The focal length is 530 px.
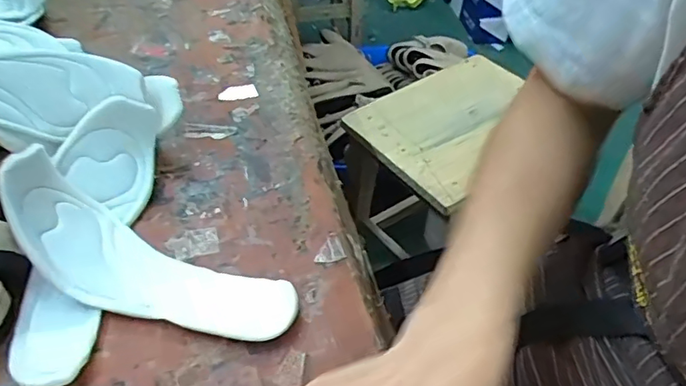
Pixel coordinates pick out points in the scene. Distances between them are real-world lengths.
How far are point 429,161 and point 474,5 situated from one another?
1.370 m

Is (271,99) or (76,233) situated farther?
(271,99)

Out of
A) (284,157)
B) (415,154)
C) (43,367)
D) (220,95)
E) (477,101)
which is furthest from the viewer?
(477,101)

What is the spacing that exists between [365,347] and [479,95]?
0.625 meters

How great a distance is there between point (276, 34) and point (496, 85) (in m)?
0.430

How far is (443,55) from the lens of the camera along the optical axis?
1.461 m

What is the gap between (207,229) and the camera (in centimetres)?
42.3

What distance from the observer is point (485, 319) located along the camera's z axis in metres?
0.262

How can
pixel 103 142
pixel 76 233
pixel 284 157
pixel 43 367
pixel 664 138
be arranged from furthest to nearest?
1. pixel 284 157
2. pixel 103 142
3. pixel 76 233
4. pixel 43 367
5. pixel 664 138

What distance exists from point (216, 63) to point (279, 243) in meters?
0.266

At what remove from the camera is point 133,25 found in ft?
2.090

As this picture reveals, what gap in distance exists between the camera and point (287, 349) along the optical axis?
0.355 meters

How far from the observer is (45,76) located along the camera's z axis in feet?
1.428

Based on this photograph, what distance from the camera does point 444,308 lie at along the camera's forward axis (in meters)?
0.273

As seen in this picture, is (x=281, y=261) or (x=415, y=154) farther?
(x=415, y=154)

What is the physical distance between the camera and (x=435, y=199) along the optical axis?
2.413 ft

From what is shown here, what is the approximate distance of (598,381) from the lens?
0.317 m

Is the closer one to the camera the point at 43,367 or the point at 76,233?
the point at 43,367

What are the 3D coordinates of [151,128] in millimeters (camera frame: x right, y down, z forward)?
(-163, -55, 448)

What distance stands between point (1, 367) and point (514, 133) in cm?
36.2

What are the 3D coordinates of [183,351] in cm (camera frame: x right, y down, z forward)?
(-10.7, 10.6, 35.2)

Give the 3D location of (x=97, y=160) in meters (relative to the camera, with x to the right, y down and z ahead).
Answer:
(-0.202, -0.027, 0.432)

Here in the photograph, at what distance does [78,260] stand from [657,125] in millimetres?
364
